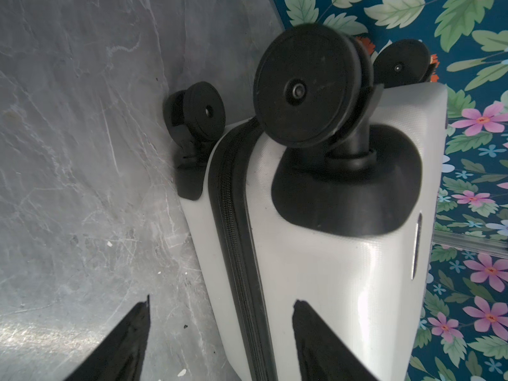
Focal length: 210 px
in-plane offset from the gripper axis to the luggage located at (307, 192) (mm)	right by 51 and up by 31
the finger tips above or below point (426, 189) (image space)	below
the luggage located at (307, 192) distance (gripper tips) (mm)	79
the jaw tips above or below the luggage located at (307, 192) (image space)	below
